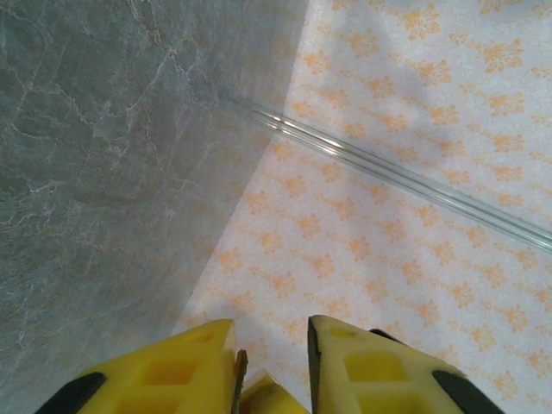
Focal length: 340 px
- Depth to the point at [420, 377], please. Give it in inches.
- Looks like 2.4 inches.
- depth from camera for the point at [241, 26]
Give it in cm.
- Somewhere near 27.2 centimeters.
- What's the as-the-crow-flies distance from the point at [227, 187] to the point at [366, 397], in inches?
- ~18.0 inches
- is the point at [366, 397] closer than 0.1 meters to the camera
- yes
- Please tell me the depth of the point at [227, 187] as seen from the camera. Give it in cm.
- 50.4 centimeters or so.
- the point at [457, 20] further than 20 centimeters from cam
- yes
